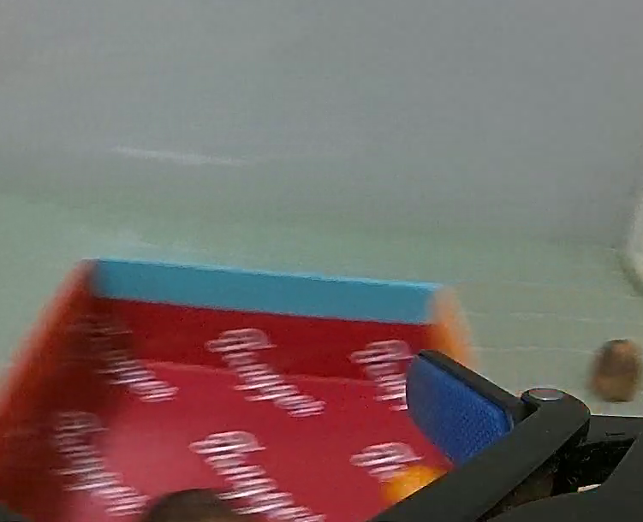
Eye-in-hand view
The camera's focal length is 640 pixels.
Need depth of pixel x=151, y=190 from the camera.
1. 1.461 metres
2. 2.466 metres
3. 0.513 metres
4. 0.866 metres
3
Of the two, the red box at x=201, y=381 and pixel x=443, y=177, which one is farther back?
1. pixel x=443, y=177
2. the red box at x=201, y=381
1
how far pixel x=150, y=446 from the red box at x=201, y=381
1. 0.050 metres
2. 0.018 metres
3. 0.083 metres
4. 0.030 metres
1
In three-dimensional space, how far apart are pixel x=525, y=190 and pixel x=602, y=501?
1. 0.450 metres
2. 0.215 metres
1
Need depth of pixel x=525, y=190 from the camera.
1. 0.254 metres
2. 0.494 metres
3. 0.130 metres
2
Pixel x=181, y=351 and pixel x=150, y=446: which of them is farther from the lens?
1. pixel x=181, y=351
2. pixel x=150, y=446
1
How far does pixel x=153, y=277 lie from the point of view of this shot?
1. 0.292 metres
2. 0.480 metres
3. 1.298 metres
4. 0.789 metres
1
Is pixel x=602, y=501 at less than 0.2 metres from the camera?
1. No
2. Yes
2
